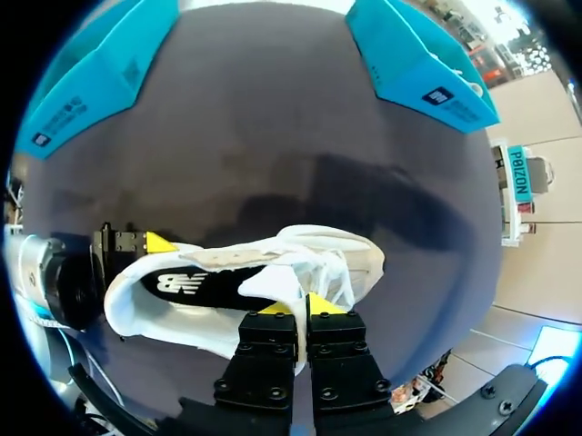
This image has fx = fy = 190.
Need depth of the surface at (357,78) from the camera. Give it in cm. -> 25.9
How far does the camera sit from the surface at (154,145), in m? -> 0.179
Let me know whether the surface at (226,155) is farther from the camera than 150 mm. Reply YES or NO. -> YES
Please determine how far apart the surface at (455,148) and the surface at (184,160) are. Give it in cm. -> 55.2
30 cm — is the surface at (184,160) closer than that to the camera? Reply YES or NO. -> YES
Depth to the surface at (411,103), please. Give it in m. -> 0.271
